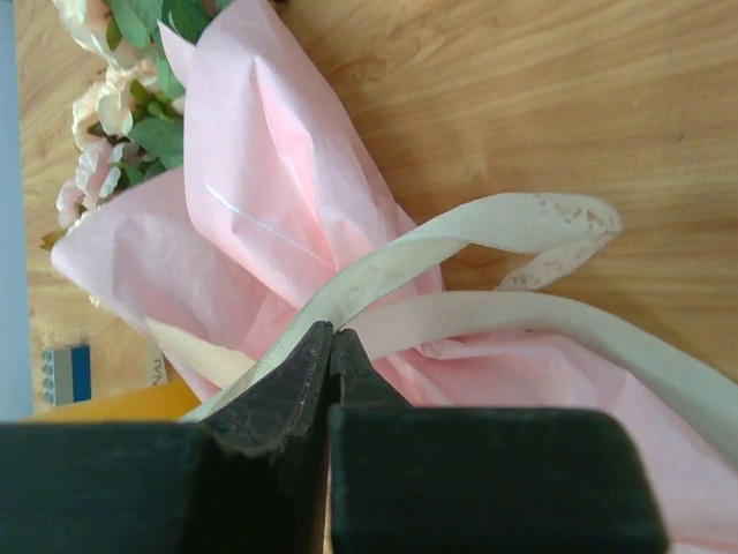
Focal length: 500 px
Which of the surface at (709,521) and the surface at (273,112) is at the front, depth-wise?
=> the surface at (709,521)
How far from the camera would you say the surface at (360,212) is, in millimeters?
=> ~200 mm
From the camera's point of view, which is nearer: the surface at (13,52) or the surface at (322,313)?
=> the surface at (322,313)
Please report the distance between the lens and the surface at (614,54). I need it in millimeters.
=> ~194 mm
